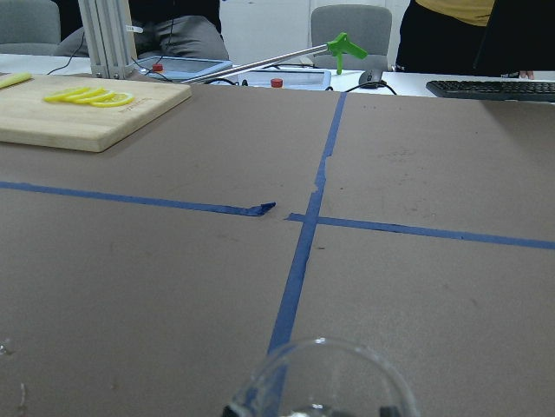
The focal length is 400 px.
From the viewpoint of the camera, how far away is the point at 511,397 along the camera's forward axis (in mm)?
188

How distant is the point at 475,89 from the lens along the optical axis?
1.016 meters

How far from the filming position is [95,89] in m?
0.550

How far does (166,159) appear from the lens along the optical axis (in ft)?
1.377

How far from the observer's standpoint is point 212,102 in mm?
599

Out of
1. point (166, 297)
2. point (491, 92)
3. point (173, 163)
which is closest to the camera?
point (166, 297)

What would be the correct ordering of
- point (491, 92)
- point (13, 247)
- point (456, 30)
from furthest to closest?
point (456, 30), point (491, 92), point (13, 247)

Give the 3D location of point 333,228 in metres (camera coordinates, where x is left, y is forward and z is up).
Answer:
(-0.043, 0.313, -0.016)

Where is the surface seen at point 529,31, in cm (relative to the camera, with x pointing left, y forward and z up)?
(-39.9, 63.4, 27.9)

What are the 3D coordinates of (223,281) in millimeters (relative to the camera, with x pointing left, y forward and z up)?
(36, 258, -47)

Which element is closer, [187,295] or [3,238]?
[187,295]

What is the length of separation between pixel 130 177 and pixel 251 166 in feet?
0.386

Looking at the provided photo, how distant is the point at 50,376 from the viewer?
195 mm

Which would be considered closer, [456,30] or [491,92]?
[491,92]

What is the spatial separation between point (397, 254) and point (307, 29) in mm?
2376

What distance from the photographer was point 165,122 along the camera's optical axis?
20.59 inches

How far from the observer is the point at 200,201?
1.132 feet

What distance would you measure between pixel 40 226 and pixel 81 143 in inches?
5.88

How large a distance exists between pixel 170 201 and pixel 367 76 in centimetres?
90.7

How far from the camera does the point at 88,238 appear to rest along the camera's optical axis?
296mm

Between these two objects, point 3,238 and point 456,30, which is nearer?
point 3,238

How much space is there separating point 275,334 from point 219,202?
0.500 ft

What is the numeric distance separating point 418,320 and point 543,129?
419 millimetres
